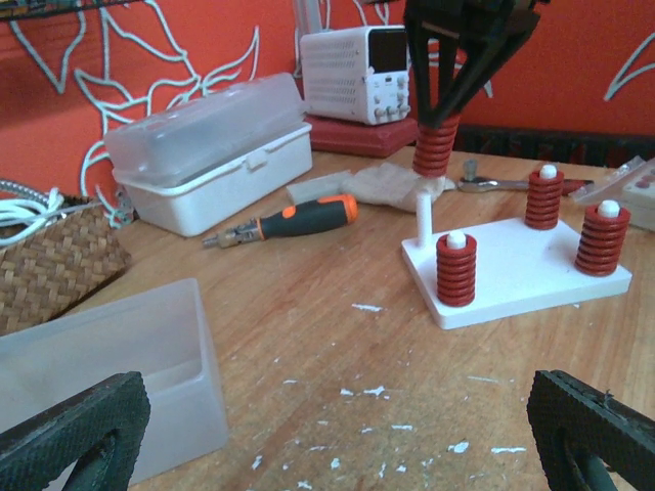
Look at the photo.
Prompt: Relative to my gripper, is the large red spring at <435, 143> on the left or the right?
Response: right

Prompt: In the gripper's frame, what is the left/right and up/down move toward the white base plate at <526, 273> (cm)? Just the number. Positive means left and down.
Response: -15.9, 9.1

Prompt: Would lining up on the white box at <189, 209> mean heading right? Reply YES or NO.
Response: NO.

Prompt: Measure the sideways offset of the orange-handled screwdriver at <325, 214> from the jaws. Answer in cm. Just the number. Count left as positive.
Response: 1.5

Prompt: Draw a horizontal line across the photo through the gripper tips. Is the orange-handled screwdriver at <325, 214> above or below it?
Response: Above.

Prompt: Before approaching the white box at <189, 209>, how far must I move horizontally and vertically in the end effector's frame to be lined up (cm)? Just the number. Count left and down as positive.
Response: 18.3, 9.4

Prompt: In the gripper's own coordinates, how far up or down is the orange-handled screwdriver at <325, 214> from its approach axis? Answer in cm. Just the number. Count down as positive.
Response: 8.9

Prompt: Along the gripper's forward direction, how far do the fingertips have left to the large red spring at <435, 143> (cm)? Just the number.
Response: 24.7

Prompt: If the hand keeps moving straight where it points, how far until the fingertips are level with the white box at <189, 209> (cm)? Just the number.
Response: 39.1

